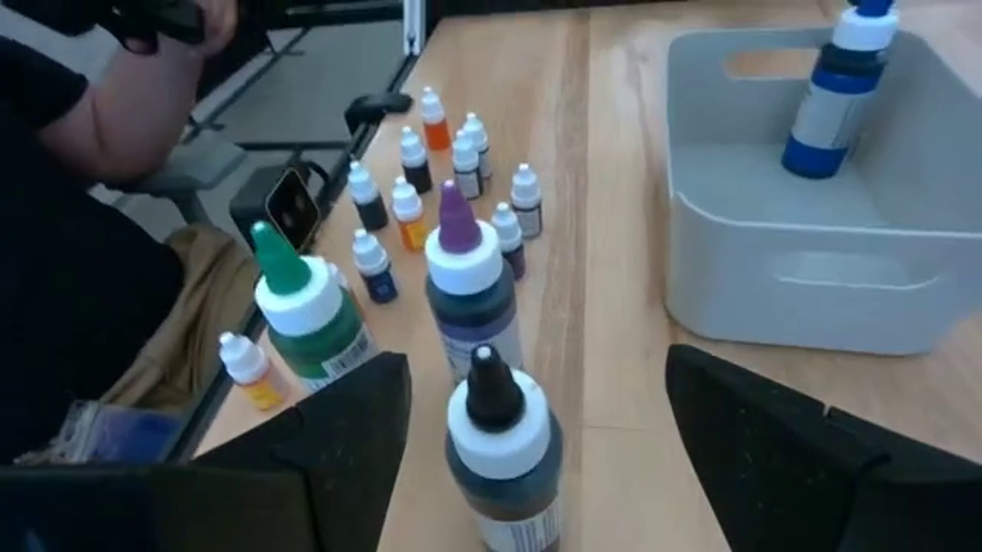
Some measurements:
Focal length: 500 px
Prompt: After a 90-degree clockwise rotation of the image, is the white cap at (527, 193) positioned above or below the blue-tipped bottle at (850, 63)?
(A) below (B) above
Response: B

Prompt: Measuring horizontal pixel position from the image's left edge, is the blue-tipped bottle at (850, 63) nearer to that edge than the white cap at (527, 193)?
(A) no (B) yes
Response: A

